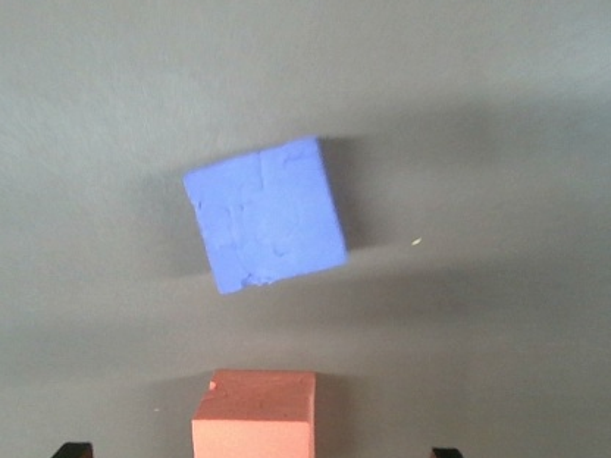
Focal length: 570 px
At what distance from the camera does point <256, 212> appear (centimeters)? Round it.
26
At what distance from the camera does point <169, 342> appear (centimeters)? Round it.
33
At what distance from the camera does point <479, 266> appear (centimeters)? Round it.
32
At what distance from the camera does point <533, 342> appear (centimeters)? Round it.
32
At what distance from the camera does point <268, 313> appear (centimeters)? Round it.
33
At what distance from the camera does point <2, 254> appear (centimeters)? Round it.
32
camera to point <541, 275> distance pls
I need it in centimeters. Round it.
32
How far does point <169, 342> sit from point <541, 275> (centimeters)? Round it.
22
